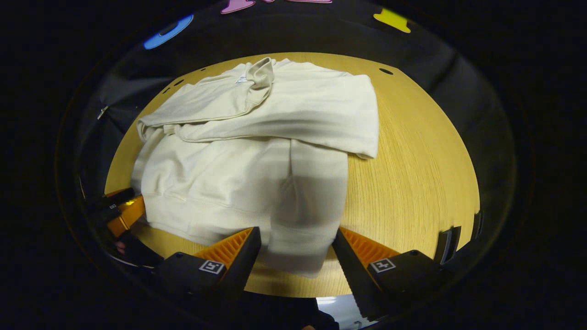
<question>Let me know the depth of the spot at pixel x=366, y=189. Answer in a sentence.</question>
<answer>The spot at pixel x=366, y=189 sits about 16.0 centimetres away.</answer>
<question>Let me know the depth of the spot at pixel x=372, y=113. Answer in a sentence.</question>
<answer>The spot at pixel x=372, y=113 sits about 19.9 centimetres away.</answer>
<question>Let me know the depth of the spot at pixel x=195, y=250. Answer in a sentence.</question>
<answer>The spot at pixel x=195, y=250 sits about 12.5 centimetres away.</answer>
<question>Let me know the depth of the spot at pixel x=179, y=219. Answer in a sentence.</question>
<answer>The spot at pixel x=179, y=219 sits about 13.6 centimetres away.</answer>
